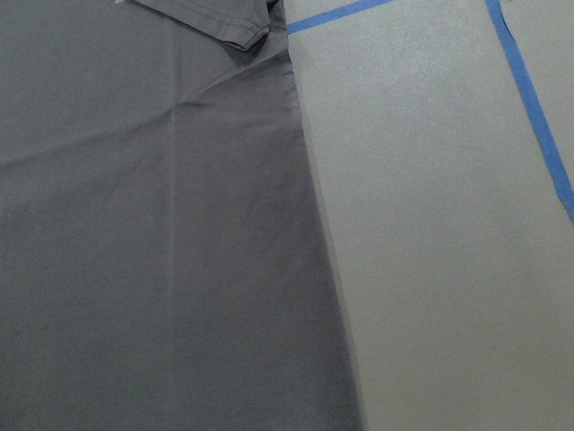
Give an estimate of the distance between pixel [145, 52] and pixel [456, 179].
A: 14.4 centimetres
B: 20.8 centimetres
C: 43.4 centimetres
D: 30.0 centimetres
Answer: D
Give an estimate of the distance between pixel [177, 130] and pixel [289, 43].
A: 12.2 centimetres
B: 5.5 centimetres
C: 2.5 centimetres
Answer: A
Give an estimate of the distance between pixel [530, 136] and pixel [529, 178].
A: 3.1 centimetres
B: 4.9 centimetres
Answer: A
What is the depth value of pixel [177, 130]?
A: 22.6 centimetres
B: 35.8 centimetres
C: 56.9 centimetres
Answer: B
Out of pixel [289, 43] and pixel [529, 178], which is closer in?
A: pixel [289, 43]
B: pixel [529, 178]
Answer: B
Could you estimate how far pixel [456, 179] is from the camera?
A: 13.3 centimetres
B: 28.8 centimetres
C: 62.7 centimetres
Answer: B
